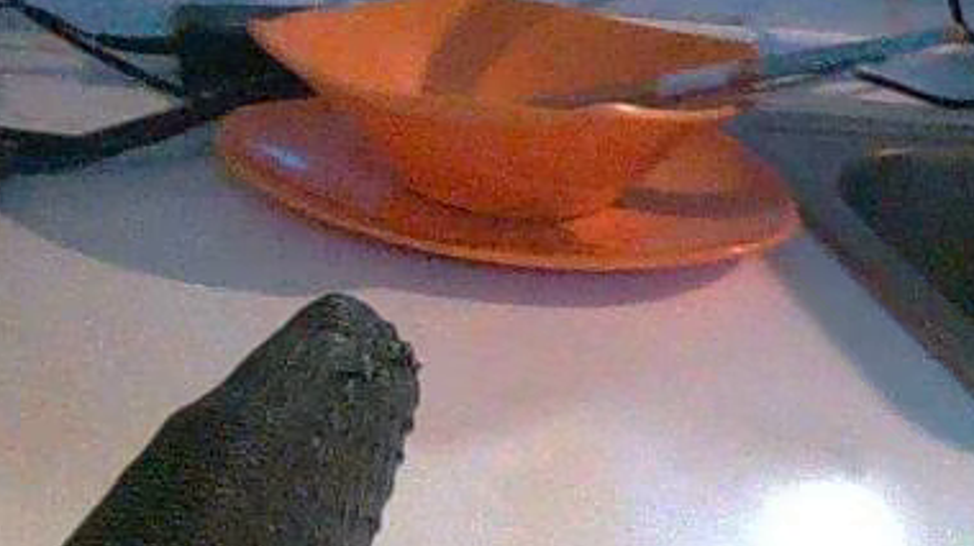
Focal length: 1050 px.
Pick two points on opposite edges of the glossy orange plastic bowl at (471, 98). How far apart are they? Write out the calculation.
True size ≈ 14.2 cm
Endpoints: (274, 58), (678, 141)
Apparent size = √((678 − 274)² + (141 − 58)²) = 412 px
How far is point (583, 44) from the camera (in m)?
0.491
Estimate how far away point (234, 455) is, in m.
0.072
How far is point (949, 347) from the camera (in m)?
0.367
